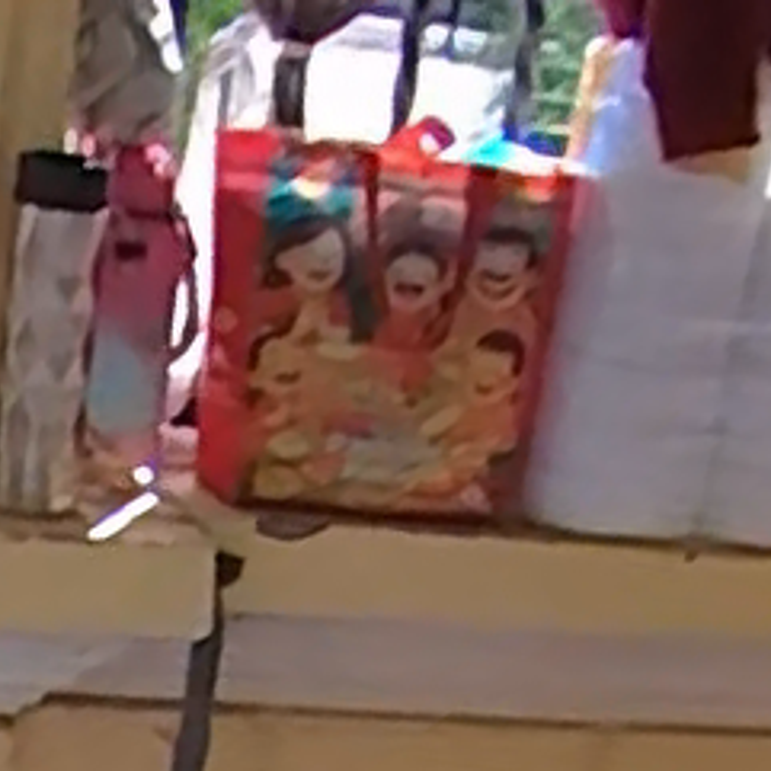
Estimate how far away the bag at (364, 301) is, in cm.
147.6
